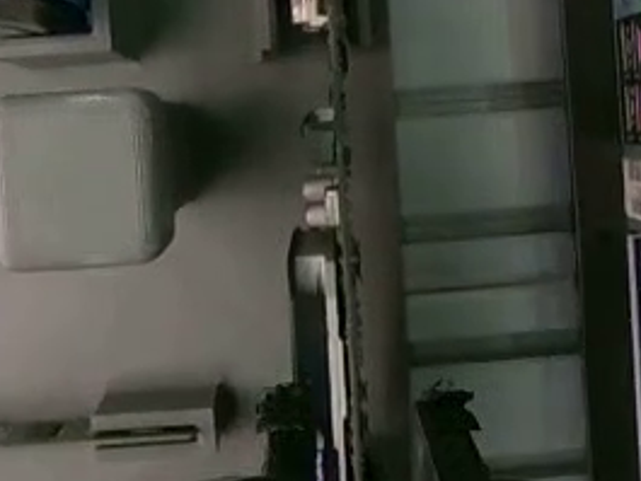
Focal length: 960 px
Prompt: How far into the scene is the gpu at (x=332, y=366), counting from the camera? (Unit: m) Digits only.
Response: 0.224

Prompt: does the spot at (x=126, y=271) sit further than 0.2 meters away from the lens
Answer yes or no.
Response: Yes.

Prompt: Which of the spot at (x=318, y=337) and the spot at (x=286, y=450) is at the front, depth-wise?
Response: spot at (x=286, y=450)

Prompt: From where this photo was taken, how far away is the spot at (x=419, y=223)? (Unit: m) Digits only.
Response: 0.302

Prompt: Give me the depth of the spot at (x=131, y=255). (Unit: m) Digits only.
Response: 0.154

Prompt: Can you tell me which is farther away, the spot at (x=383, y=225) or the spot at (x=61, y=105)?
Response: spot at (x=383, y=225)

Prompt: How far is the gpu at (x=332, y=366) to the spot at (x=126, y=271)? (Unit: m) Digits only.
Response: 0.096

Prompt: What is the distance between the spot at (x=131, y=255) and the spot at (x=383, y=225), measured point to point? (Unit: m) Digits only.
Response: 0.152

